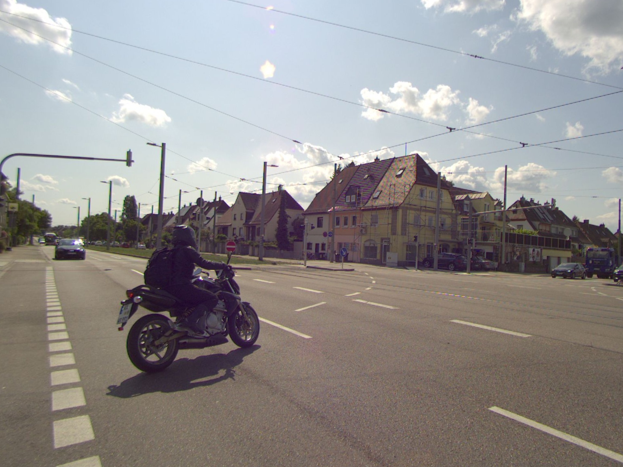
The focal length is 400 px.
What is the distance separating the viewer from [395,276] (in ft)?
65.5

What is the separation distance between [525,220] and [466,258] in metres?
34.3

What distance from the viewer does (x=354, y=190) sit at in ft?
165

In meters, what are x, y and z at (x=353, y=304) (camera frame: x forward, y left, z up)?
(9.04, -0.96, -1.54)

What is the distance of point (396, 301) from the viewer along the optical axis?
9752 mm

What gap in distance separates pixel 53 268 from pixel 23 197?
51.8 metres

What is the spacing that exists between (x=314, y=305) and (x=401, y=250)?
35.8 meters

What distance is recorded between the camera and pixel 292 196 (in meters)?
70.8

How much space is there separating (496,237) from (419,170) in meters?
11.1

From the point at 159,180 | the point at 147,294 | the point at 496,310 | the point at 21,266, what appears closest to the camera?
the point at 147,294

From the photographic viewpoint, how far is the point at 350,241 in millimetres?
49276

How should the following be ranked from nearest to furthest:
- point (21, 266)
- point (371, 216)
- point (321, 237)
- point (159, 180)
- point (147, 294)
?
point (147, 294)
point (21, 266)
point (159, 180)
point (371, 216)
point (321, 237)

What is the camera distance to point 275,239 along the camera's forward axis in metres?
59.3

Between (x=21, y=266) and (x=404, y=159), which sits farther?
(x=404, y=159)

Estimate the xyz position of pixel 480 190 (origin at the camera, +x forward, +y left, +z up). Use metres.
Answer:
(52.01, -21.86, 5.37)

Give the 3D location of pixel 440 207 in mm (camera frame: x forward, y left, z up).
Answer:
(47096, -15049, 2917)

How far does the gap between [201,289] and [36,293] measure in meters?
7.17

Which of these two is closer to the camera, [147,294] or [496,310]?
[147,294]

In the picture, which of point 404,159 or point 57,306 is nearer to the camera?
point 57,306

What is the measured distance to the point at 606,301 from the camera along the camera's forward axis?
1292cm

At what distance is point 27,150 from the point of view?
19928 mm

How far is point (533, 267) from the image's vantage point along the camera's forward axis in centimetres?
4823

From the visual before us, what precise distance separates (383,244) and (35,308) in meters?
44.9
